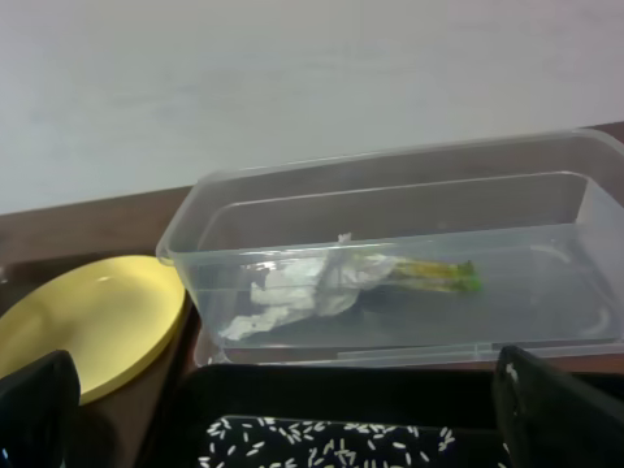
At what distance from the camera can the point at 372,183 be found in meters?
0.367

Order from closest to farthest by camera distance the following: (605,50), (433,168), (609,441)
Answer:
1. (609,441)
2. (433,168)
3. (605,50)

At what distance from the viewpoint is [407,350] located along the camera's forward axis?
0.999ft

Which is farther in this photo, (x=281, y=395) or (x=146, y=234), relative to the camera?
(x=146, y=234)

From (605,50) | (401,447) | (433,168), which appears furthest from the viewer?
(605,50)

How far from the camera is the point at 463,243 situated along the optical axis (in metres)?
0.259

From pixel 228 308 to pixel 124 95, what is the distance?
404mm

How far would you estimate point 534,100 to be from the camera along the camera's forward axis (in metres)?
0.559

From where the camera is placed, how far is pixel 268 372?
26.5 cm

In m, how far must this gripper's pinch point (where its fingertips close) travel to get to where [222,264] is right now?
0.189

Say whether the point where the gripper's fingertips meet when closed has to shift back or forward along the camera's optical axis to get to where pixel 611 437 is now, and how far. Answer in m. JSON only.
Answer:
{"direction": "back", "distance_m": 0.030}

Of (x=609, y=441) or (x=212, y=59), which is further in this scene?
(x=212, y=59)

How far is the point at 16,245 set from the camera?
1.833ft

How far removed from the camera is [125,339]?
1.155 feet

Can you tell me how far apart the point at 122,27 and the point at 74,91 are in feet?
0.386

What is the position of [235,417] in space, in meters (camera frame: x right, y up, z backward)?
(-0.051, -0.122, -0.276)

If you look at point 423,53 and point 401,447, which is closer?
point 401,447

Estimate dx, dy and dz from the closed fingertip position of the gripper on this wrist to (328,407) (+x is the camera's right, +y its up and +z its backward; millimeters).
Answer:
(18, -75, -172)

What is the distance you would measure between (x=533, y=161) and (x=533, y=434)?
31.3 cm

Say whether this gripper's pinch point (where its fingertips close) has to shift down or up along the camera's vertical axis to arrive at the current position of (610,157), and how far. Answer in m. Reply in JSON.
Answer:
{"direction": "up", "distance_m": 0.088}

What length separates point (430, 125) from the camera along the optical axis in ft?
1.893

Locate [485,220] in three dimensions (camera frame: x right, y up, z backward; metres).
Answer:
(0.148, 0.012, -0.376)

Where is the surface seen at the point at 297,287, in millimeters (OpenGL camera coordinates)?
(-11, -37, -289)

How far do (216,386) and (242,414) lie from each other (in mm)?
27

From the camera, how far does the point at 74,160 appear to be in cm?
61.1

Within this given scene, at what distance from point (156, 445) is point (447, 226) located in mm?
284

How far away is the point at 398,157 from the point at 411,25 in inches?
9.85
